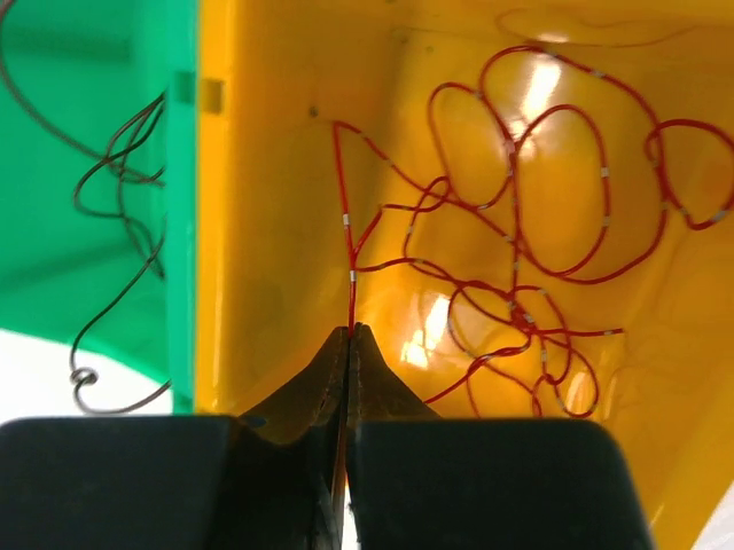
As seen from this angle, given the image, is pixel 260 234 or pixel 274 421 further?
pixel 260 234

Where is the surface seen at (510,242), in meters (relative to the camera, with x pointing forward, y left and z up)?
(0.156, -0.049, 0.012)

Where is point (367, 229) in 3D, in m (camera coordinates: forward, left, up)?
(0.176, 0.001, 0.019)

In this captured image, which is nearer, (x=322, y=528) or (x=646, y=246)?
(x=322, y=528)

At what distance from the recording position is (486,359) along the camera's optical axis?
6.82 inches

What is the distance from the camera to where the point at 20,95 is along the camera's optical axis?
0.160 m

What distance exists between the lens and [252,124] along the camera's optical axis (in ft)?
0.339

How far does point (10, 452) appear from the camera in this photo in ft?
0.107

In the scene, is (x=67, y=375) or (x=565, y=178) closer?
(x=565, y=178)

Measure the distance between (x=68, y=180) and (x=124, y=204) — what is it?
2.8 cm

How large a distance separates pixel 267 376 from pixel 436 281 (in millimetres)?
71

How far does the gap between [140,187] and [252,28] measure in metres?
0.147

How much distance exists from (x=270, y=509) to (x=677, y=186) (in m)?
0.140

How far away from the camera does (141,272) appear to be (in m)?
0.233

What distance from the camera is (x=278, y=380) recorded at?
0.503ft

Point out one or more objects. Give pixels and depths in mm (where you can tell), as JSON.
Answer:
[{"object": "thin dark wire", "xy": [124, 218]}, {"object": "green plastic bin", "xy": [69, 69], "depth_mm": 170}, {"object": "thin red wire", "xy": [516, 246]}, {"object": "yellow plastic bin", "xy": [275, 172], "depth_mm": 116}]

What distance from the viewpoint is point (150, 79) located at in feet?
0.637

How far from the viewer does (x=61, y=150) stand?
17.8cm
